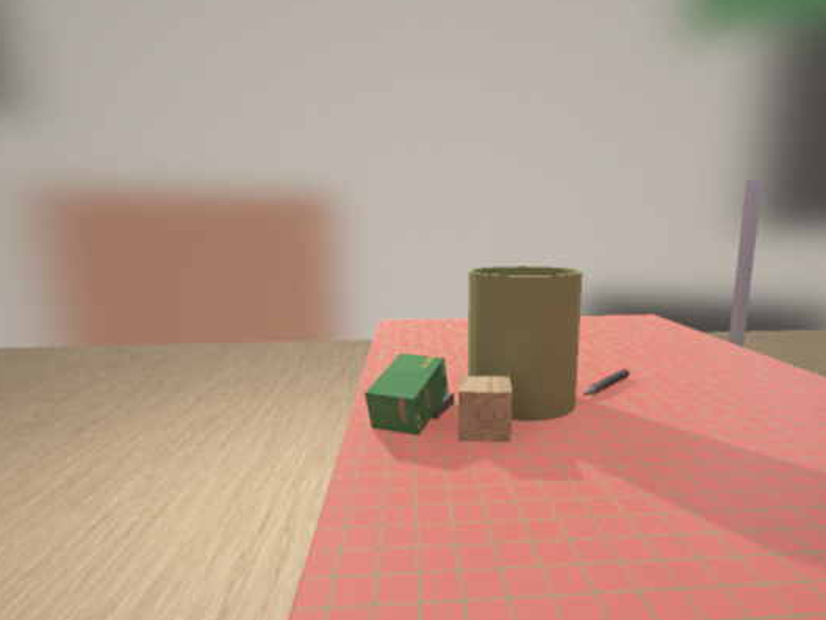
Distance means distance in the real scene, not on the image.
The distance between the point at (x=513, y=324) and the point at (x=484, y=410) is 90 mm.
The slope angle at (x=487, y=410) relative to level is 90 degrees.
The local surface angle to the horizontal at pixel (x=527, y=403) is 90 degrees.
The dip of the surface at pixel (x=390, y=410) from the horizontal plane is 74 degrees.
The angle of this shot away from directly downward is 81 degrees.
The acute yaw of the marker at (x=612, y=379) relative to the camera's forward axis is 46 degrees.
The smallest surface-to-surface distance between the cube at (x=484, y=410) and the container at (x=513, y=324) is 7 mm.
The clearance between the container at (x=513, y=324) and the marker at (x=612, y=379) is 10 mm.
